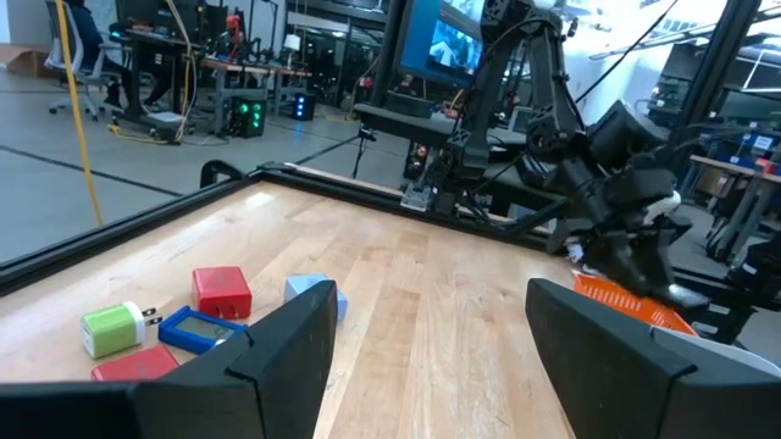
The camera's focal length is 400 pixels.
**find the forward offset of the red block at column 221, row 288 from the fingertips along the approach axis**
approximately 23.0 centimeters

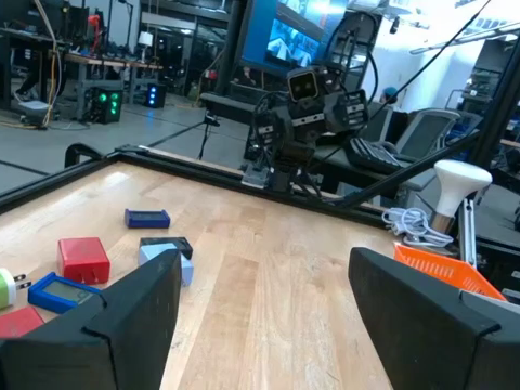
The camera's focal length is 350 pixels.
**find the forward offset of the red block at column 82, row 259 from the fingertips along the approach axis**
approximately 22.5 centimeters

